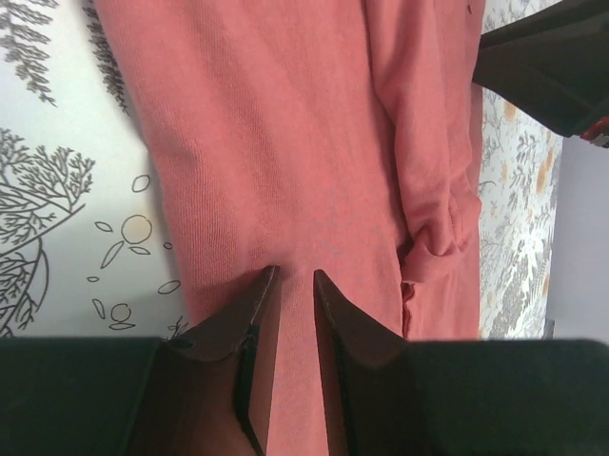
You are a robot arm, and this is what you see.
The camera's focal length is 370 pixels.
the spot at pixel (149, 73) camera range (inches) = 3.9
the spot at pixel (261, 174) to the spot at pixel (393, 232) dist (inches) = 3.9
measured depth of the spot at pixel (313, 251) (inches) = 6.4
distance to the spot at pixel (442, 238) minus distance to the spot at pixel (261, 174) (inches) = 2.8
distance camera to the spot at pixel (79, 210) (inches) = 3.9
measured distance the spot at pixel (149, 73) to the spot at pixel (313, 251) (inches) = 3.7
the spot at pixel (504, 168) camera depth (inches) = 14.1
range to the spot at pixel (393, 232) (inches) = 8.2
